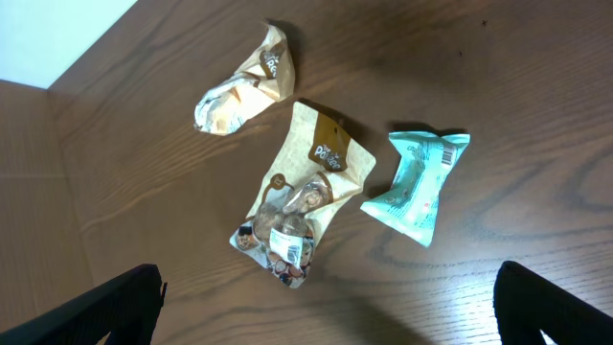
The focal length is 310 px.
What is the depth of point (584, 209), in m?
0.30
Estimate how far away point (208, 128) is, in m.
0.45
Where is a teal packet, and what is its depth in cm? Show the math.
Position in the image: (405, 207)
Edge pixels: (394, 228), (431, 133)
Span in pixels = √((431 - 394)² + (228 - 133)²) = 102 px
Physical span ≈ 11.2 cm
Distance = focal length × physical span / span in pixels = 310 × 11.2 / 102 = 34.0 cm
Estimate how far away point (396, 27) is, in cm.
37.8
